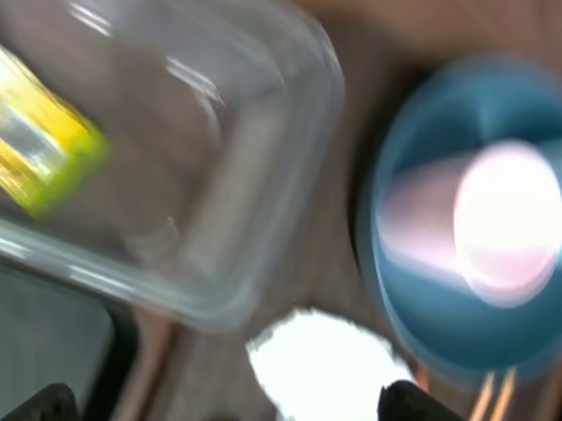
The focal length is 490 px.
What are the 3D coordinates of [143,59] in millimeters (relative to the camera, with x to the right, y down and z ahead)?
(-78, -85, 271)

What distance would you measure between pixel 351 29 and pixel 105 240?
0.208 m

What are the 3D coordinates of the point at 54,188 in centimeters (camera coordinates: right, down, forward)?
(-12.1, -1.2, 24.8)

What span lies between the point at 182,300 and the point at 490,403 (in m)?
0.301

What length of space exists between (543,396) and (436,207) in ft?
0.820

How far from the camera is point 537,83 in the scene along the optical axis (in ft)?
1.114

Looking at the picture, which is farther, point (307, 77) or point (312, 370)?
point (312, 370)

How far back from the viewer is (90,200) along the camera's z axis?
0.259 metres

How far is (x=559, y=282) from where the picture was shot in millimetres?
365

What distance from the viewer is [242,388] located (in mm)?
298

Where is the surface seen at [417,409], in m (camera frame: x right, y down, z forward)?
(0.022, 0.033, 0.080)

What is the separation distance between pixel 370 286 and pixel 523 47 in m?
0.238

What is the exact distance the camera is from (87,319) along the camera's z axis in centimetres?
25.8

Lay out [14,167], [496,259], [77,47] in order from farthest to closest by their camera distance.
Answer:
[496,259] > [77,47] > [14,167]

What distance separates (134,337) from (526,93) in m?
0.299

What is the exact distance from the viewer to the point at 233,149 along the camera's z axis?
27.0 centimetres

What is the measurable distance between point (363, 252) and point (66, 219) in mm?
175

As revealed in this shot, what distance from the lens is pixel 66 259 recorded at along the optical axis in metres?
0.215

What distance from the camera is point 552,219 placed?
0.935 feet

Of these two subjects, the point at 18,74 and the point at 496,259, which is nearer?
the point at 18,74

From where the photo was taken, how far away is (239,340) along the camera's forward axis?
29.7 cm

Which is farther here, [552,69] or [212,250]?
[552,69]

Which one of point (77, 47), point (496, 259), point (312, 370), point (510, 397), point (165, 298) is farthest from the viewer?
point (510, 397)
